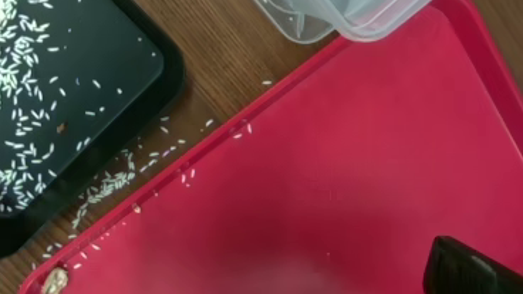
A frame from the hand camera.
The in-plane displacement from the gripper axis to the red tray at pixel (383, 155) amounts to 14.1 cm to the right and 13.0 cm down.
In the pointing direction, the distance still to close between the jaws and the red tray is 23.8 cm.
